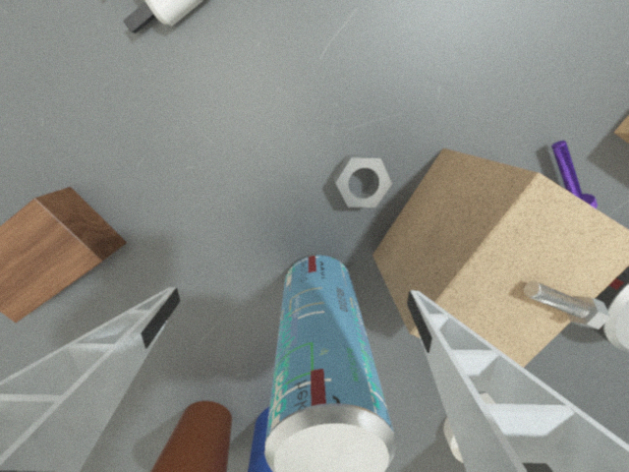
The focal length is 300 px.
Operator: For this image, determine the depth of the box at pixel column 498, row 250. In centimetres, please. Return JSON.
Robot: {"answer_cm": 13.2}
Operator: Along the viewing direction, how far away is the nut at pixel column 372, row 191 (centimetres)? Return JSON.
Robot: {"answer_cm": 20.1}
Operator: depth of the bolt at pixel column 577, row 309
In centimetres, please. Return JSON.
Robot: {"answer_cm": 13.3}
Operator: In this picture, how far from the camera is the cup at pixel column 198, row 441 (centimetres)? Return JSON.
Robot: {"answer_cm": 24.8}
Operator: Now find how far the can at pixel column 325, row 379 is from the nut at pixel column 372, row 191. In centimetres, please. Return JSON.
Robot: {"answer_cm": 12.4}
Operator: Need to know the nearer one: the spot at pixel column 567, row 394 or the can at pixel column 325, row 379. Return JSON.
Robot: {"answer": "can at pixel column 325, row 379"}
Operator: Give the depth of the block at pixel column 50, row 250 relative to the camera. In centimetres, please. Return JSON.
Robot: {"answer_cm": 19.0}
